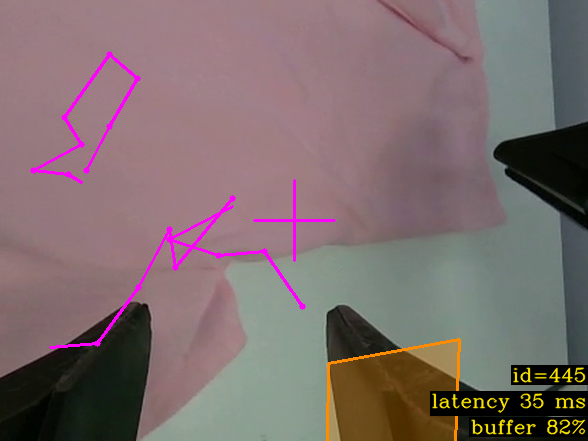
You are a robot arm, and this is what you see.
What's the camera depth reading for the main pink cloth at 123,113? 10.6in
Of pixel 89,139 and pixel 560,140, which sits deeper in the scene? Pixel 560,140
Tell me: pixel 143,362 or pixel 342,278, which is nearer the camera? Pixel 143,362
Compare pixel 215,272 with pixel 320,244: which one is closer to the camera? Pixel 215,272
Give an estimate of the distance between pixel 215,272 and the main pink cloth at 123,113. 4.0in
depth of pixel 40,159 9.4in
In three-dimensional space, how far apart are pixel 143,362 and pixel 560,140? 13.2in
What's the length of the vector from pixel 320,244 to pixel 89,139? 6.8in
